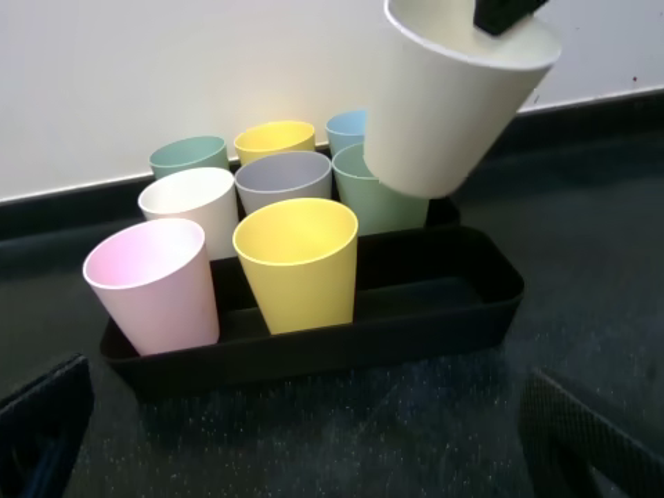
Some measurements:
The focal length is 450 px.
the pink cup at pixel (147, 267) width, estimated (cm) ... 6.8
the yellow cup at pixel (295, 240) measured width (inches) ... 2.6
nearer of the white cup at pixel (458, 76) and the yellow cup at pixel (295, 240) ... white cup
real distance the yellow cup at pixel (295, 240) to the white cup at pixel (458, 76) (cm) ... 15.9
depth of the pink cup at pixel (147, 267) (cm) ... 31.8
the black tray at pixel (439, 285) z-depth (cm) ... 34.4
